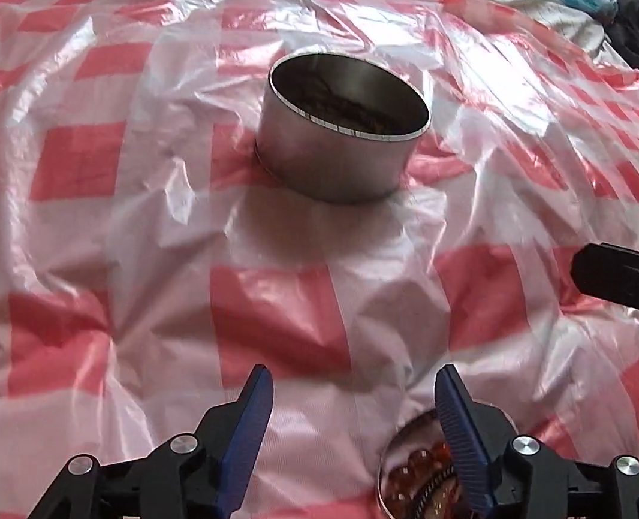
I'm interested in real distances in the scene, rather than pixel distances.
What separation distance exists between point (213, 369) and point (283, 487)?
57 millimetres

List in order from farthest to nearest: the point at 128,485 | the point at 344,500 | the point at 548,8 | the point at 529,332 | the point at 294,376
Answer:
the point at 548,8
the point at 529,332
the point at 294,376
the point at 344,500
the point at 128,485

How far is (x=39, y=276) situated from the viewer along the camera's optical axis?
0.144m

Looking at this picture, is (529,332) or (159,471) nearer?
(159,471)

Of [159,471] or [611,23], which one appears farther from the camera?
[611,23]

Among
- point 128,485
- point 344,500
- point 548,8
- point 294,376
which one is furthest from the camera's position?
point 548,8

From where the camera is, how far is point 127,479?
67 millimetres

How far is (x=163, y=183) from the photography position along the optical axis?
0.187 m

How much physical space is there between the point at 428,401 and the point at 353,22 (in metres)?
0.393

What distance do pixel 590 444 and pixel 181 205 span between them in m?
0.257

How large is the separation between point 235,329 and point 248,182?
8.7cm

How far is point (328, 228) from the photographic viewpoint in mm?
195

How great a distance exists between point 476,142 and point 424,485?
0.237 metres

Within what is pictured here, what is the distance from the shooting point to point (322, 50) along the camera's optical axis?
306 millimetres

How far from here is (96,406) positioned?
0.413ft

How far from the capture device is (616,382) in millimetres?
165

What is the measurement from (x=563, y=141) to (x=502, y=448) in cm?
33.9

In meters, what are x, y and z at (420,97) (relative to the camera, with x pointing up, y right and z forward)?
(0.104, 0.062, 0.213)

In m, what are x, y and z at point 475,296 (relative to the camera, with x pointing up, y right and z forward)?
(-0.019, 0.083, 0.184)

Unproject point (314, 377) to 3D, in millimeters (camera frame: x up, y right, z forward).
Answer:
(-51, -3, 154)

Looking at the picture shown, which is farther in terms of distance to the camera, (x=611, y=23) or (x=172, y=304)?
(x=611, y=23)

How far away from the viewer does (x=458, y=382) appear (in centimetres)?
10.1

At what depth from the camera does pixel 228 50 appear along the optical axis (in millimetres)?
268
